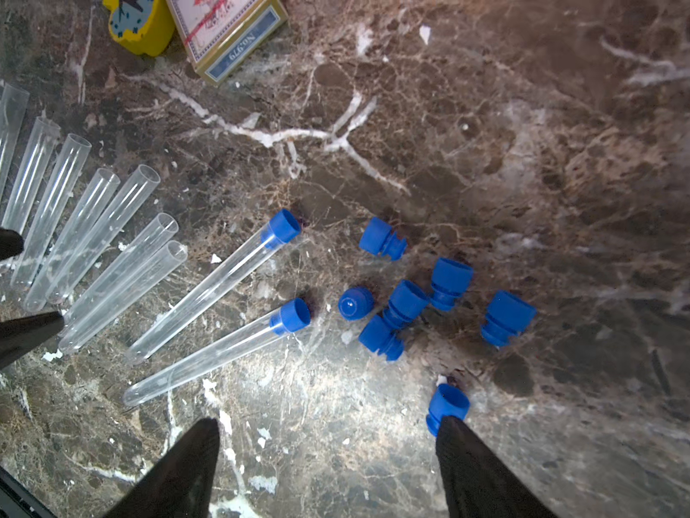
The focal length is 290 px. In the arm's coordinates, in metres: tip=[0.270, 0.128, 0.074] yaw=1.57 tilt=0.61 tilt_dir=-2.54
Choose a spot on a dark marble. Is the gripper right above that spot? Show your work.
Dark marble: at (584, 180)
Where the gripper would land: (368, 371)
Error right in the picture: about 0.092 m
Error up in the picture: about 0.085 m
Picture right, in the arm's axes = (cos(yaw), sin(yaw)) = (cos(1.57), sin(1.57)) = (0.001, 1.000)
Picture up, in the arm's axes = (-sin(yaw), cos(yaw)) = (-1.000, 0.001)
Move = error right * picture right + error up * picture up = 0.092 * (0.001, 1.000) + 0.085 * (-1.000, 0.001) = (-0.085, 0.092) m
Target = tip + move = (0.270, 0.128) + (-0.085, 0.092) = (0.185, 0.220) m
Distance to move = sqrt((-0.085)^2 + 0.092^2) = 0.125 m
Lined up (within 0.02 m)? 0.125 >= 0.02, so no
